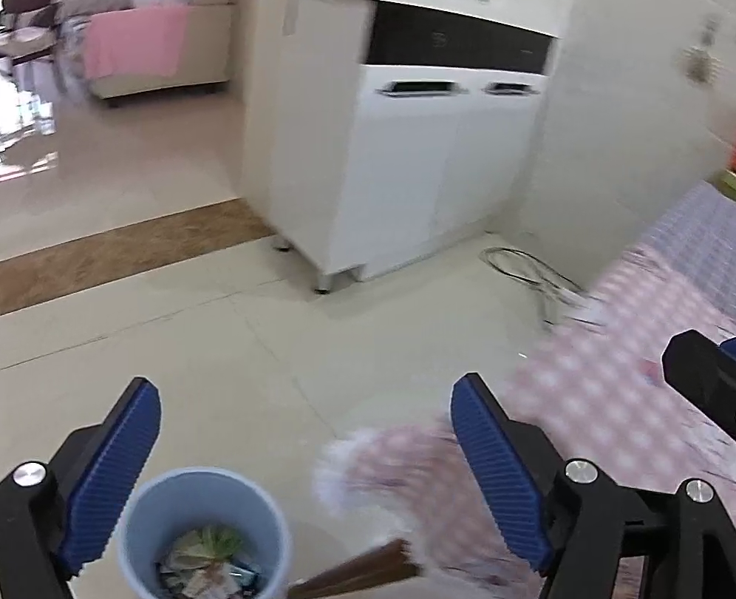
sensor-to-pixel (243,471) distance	88.2cm
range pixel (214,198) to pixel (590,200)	140.3cm
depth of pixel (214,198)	163.5cm
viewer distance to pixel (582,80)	134.2cm
